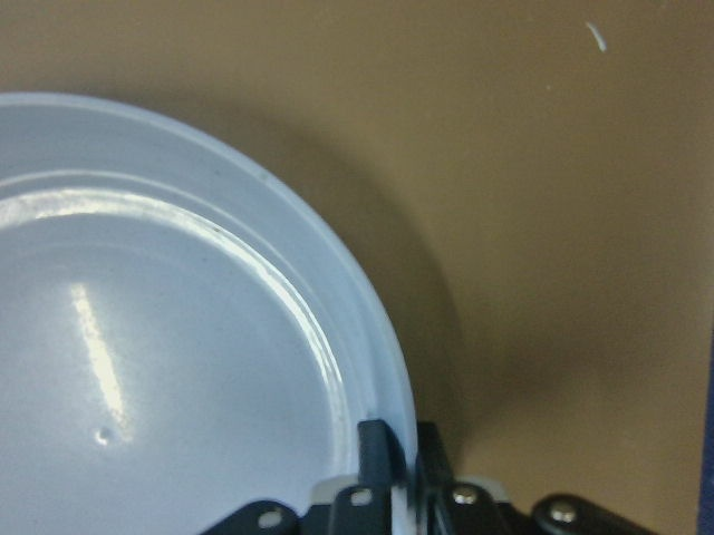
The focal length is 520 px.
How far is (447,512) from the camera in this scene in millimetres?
107

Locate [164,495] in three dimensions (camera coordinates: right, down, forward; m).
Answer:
(-0.063, 0.074, 0.164)

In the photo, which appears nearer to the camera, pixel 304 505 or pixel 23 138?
pixel 23 138

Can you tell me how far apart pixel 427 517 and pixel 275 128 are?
0.108m

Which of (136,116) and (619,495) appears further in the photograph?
(619,495)

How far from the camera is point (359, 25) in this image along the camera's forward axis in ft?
0.452

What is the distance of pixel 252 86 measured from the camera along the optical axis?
5.61 inches

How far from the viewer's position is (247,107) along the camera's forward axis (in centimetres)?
14.4

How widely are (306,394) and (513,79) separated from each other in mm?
107

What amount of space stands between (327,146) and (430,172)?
3.0cm

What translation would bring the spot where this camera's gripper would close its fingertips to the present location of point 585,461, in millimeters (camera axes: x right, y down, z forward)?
(59, 2, 2)

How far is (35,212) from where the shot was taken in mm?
145

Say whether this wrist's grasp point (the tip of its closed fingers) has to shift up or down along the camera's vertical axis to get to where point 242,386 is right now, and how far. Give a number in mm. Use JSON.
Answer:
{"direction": "up", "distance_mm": 23}

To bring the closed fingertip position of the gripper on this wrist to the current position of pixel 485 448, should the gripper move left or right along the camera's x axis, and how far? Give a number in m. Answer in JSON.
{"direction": "right", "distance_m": 0.028}

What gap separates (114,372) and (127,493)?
41 millimetres

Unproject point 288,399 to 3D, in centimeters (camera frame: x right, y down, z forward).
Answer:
(-2.3, 4.1, 15.5)

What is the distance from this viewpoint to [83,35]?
0.142 metres

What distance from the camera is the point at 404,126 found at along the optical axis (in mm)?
143

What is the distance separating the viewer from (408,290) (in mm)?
153

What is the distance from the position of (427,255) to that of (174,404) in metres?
0.089

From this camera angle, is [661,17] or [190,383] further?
[190,383]

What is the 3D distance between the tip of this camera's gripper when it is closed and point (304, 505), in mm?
33

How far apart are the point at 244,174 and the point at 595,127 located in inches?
3.72

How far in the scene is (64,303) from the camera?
15.2cm

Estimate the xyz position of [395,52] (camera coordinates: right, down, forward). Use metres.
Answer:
(0.009, -0.057, 0.139)
